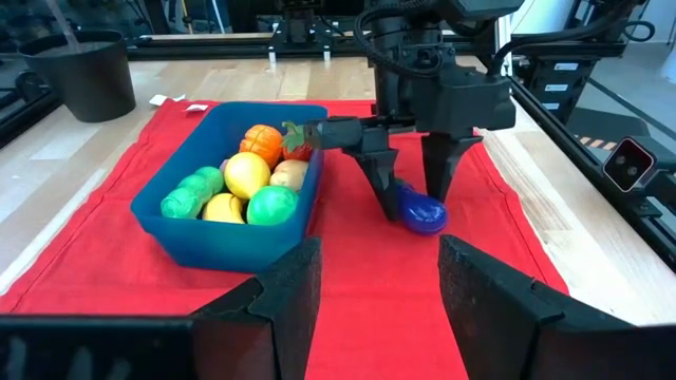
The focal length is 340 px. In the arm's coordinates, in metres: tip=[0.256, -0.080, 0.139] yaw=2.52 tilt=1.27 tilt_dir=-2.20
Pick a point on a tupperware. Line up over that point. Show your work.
Tupperware: pixel (221, 248)
Going straight down, the gripper lands: below the picture
Offset right in the picture ≈ -0.097 m
Offset up in the picture ≈ 0.103 m
Picture right, in the arm's axes = (cos(yaw), sin(yaw)) = (cos(2.52), sin(2.52)) = (-0.813, 0.582)
Picture up, in the arm's axes = (-sin(yaw), cos(yaw)) = (-0.582, -0.813)
Move = offset right * picture right + offset up * picture up = -0.097 * (-0.813, 0.582) + 0.103 * (-0.582, -0.813) = (0.019, -0.140) m
Goal = tip + move = (0.256, -0.080) + (0.019, -0.140) = (0.275, -0.220) m
Distance to move = sqrt(0.019^2 + (-0.140)^2) = 0.141 m
Already lined up (within 0.02 m)? 0.141 >= 0.02, so no
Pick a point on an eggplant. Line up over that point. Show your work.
Eggplant: pixel (424, 214)
Going straight down, the gripper lands: below the picture
Offset right in the picture ≈ 0.066 m
Offset up in the picture ≈ 0.150 m
Picture right, in the arm's axes = (cos(yaw), sin(yaw)) = (cos(2.52), sin(2.52)) = (-0.813, 0.582)
Picture up, in the arm's axes = (-sin(yaw), cos(yaw)) = (-0.582, -0.813)
Move = offset right * picture right + offset up * picture up = 0.066 * (-0.813, 0.582) + 0.150 * (-0.582, -0.813) = (-0.141, -0.084) m
Goal = tip + move = (0.256, -0.080) + (-0.141, -0.084) = (0.115, -0.164) m
Distance to move = sqrt((-0.141)^2 + (-0.084)^2) = 0.164 m
Already lined up (within 0.02 m)? 0.164 >= 0.02, so no
